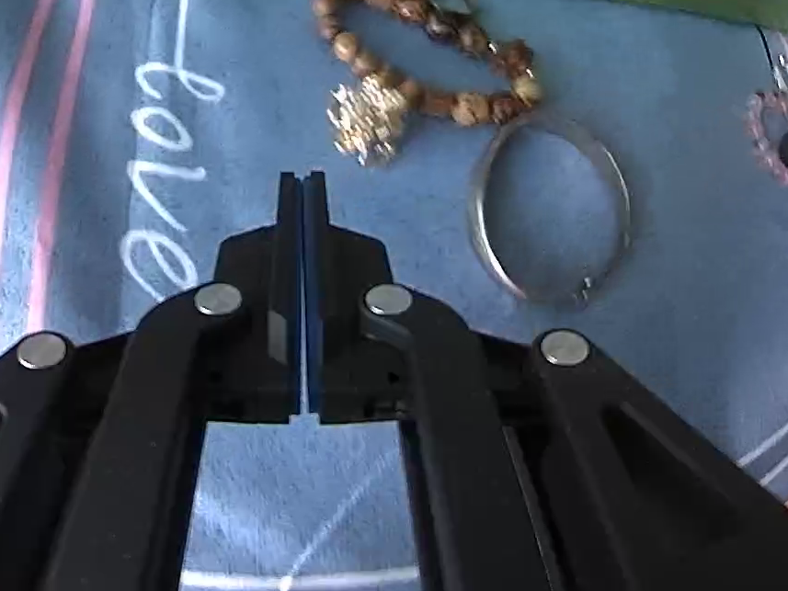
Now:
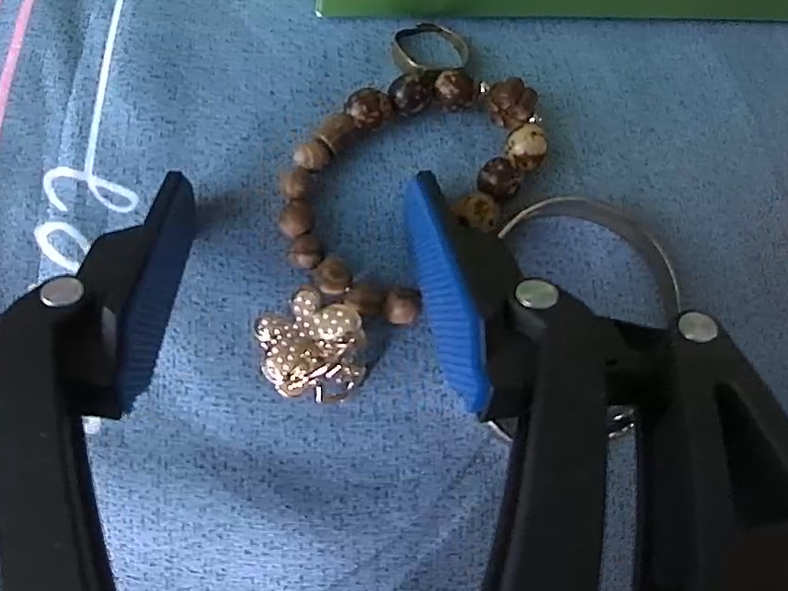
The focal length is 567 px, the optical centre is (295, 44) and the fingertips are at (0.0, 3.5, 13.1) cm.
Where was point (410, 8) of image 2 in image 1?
out of view
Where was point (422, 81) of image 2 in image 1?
[441, 20]
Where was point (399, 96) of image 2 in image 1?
[425, 29]
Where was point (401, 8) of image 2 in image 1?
out of view
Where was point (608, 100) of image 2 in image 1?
[576, 55]
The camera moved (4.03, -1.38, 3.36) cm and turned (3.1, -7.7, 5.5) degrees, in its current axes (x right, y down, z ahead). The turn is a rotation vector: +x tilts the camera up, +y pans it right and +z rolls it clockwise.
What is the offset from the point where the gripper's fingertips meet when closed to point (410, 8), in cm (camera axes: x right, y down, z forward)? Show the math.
In image 1: out of view, so can't triangulate
Depth ≈ 15.5 cm
Right of the camera = (x − centre x) × depth ÷ focal length = (410 − 295) × 15.5 ÷ 567 = 3.1 cm
Down from the camera = (y − centre y) × depth ÷ focal length = (8 − 44) × 15.5 ÷ 567 = -1.0 cm
Offset = (right, down, depth) − fingertips = (3.1, -1.0, 15.5) − (0.0, 3.5, 13.1) = (3.1, -4.5, 2.4) cm
Between the fingers? no
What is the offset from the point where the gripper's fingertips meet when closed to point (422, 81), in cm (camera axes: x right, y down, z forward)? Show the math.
In image 1: (441, 20)
Lens distortion: small
Corrected for the turn = (441, 20) rotated by (-3.1, 7.7, -5.5) degrees = (524, 32)
Disparity in x = 524 − 422 = 102 px
Pixels from centre = 524 − 295 = 229 px
Depth = (focal length × move right − pixels from centre × move ahead) ÷ disparity = (567 × 4.03 − 229 × 3.36) ÷ 102 = (2285.01 − 769.44) ÷ 102 = 1515.57 ÷ 102 = 14.9 cm
Right of the camera = (x − centre x) × depth ÷ focal length = (422 − 295) × 14.9 ÷ 567 = 3.3 cm
Down from the camera = (y − centre y) × depth ÷ focal length = (81 − 44) × 14.9 ÷ 567 = 1.0 cm
Offset = (right, down, depth) − fingertips = (3.3, 1.0, 14.9) − (0.0, 3.5, 13.1) = (3.3, -2.5, 1.8) cm
Between the fingers? no
